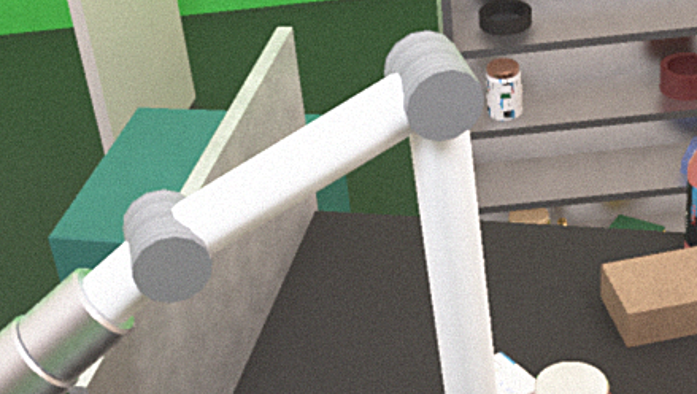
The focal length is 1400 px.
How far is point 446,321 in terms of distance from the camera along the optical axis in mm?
1234

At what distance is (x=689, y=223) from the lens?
1.833 m

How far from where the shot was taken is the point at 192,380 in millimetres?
1594

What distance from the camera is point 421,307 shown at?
1.830 metres

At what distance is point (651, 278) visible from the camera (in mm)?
1743

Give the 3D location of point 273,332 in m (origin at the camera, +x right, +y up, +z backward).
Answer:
(-0.097, -0.176, -1.818)

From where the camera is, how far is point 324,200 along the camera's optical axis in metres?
2.701

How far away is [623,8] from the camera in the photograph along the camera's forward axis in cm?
261.1

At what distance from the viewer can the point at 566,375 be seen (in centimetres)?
148.3

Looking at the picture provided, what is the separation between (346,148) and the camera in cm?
109.9
